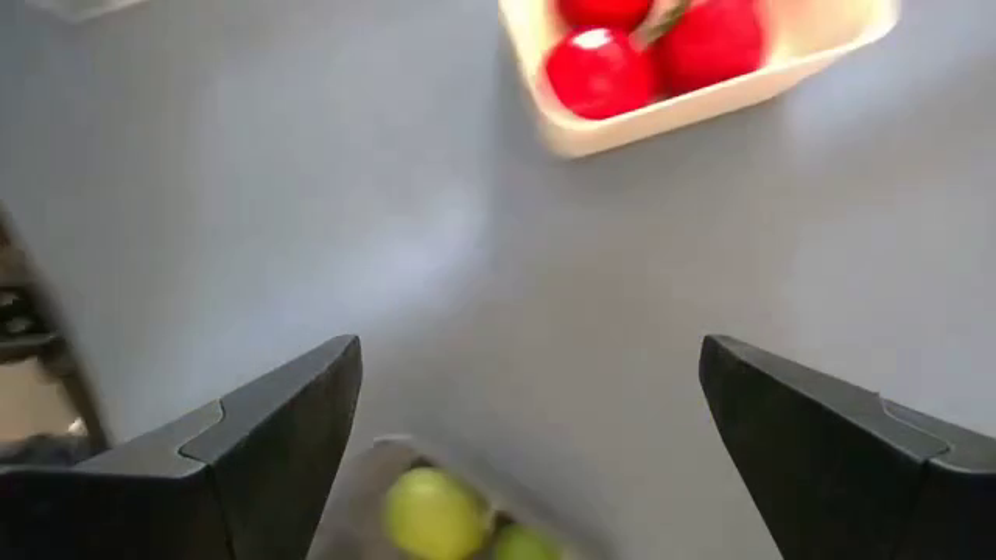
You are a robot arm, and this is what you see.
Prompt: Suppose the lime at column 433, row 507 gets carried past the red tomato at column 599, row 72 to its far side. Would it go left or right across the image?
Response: right

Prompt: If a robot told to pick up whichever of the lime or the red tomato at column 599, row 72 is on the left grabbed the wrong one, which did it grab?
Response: the red tomato

